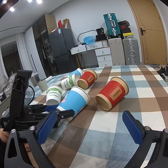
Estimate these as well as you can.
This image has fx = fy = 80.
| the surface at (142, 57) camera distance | 174 cm |
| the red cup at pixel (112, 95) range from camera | 19 cm |
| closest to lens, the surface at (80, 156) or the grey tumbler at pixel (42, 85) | The surface at (80, 156) |
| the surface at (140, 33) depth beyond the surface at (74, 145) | 130 cm |
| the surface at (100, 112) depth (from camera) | 22 cm |
